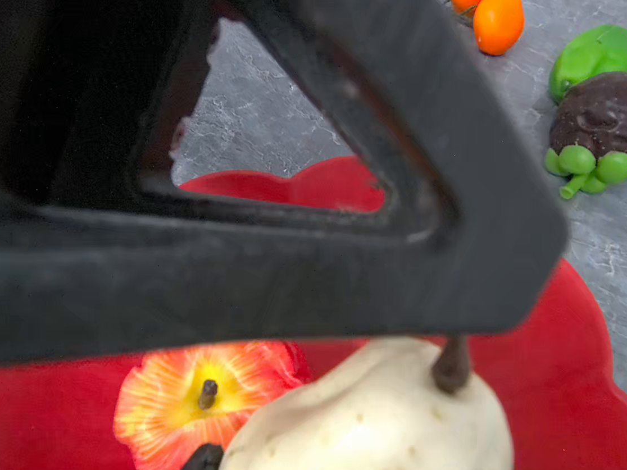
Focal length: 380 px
Prompt: depth from camera for the surface at 439,26
Answer in a sentence.
Response: I'd say 3.4 cm.

Prompt: How far from the camera would you say the red apple near 198,400 is? Answer in a sentence.
Response: I'd estimate 12.5 cm.

Prompt: Which of these is closer to the viewer: the surface at 601,301 or the surface at 520,114? Tell me briefly.
Response: The surface at 601,301, it seems.

Prompt: Depth to the surface at 589,157, please. Answer in a sentence.
Response: I'd estimate 21.5 cm.

